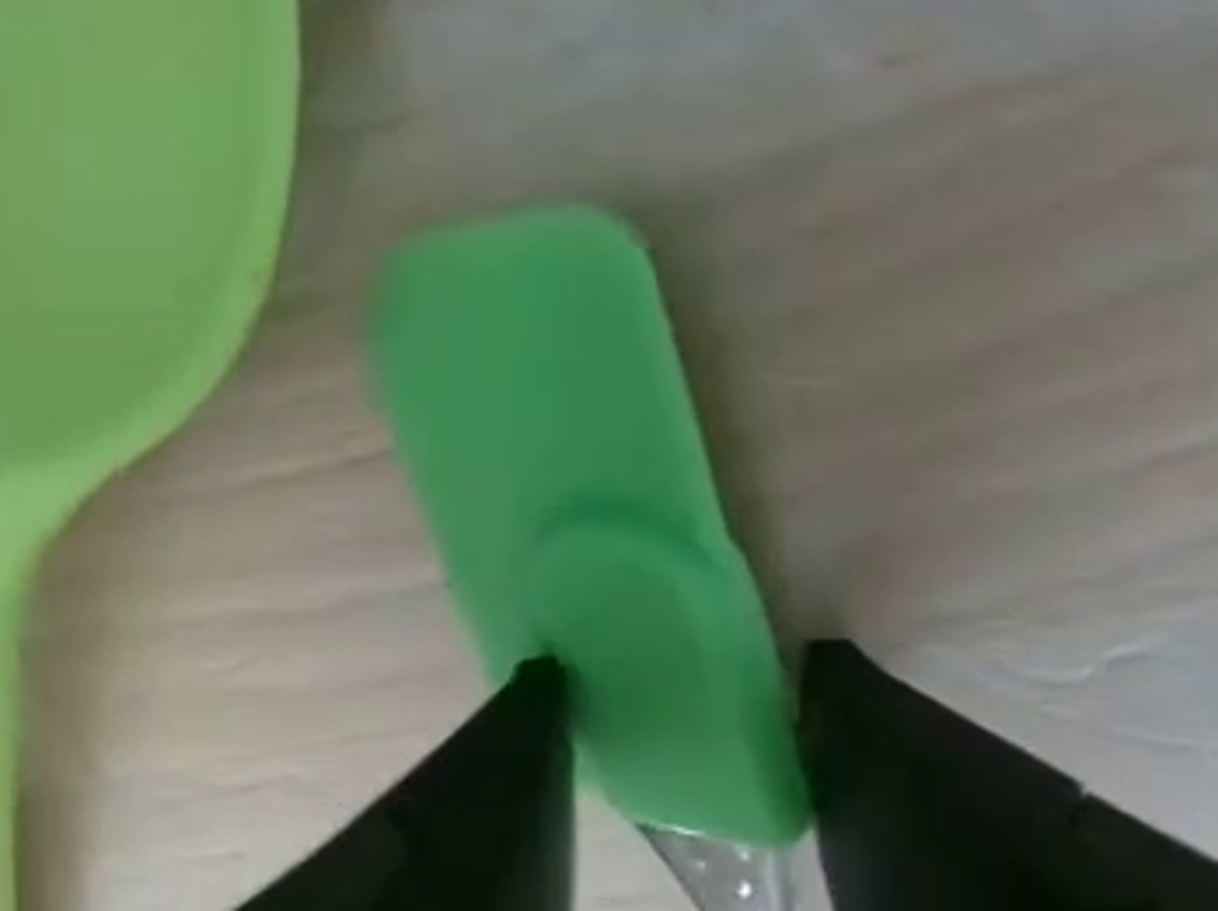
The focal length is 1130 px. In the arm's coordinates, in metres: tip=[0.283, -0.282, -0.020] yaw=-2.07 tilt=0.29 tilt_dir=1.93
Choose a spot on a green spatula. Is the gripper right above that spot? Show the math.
Green spatula: pixel (574, 511)
Spot straight below the gripper: (678, 695)
Offset right in the image ≈ -0.009 m
Offset up in the image ≈ 0.025 m
Image right, in the arm's axes = (cos(yaw), sin(yaw)) = (cos(-2.07), sin(-2.07)) = (-0.479, -0.878)
Image up, in the arm's axes = (-sin(yaw), cos(yaw)) = (0.878, -0.479)
Move = offset right × image right + offset up × image up = -0.009 × (-0.479, -0.878) + 0.025 × (0.878, -0.479) = (0.026, -0.004) m
Goal = tip + move = (0.283, -0.282) + (0.026, -0.004) = (0.309, -0.286) m
Length of the move = √(0.026² + (-0.004)²) = 0.026 m
Lined up (within 0.02 m)? 0.026 ≥ 0.02, so no
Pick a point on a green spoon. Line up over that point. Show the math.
Green spoon: pixel (1, 190)
Spot straight below the gripper: (678, 695)
Offset right in the image ≈ -0.058 m
Offset up in the image ≈ 0.047 m
Image right, in the arm's axes = (cos(yaw), sin(yaw)) = (cos(-2.07), sin(-2.07)) = (-0.479, -0.878)
Image up, in the arm's axes = (-sin(yaw), cos(yaw)) = (0.878, -0.479)
Move = offset right × image right + offset up × image up = -0.058 × (-0.479, -0.878) + 0.047 × (0.878, -0.479) = (0.069, 0.028) m
Goal = tip + move = (0.283, -0.282) + (0.069, 0.028) = (0.352, -0.254) m
Length of the move = √(0.069² + 0.028²) = 0.074 m
Lined up before moving (within 0.02 m)? 0.074 ≥ 0.02, so no
